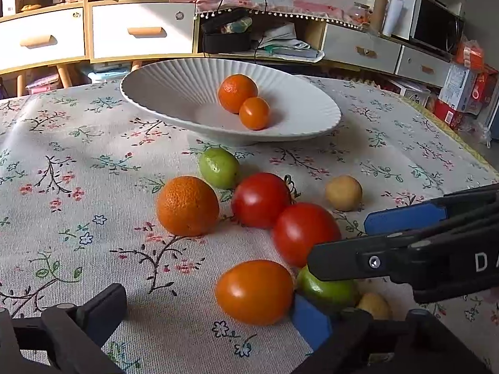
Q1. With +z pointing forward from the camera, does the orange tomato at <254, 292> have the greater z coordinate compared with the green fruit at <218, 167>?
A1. No

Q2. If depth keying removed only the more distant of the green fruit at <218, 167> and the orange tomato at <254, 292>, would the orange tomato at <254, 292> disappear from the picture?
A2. No

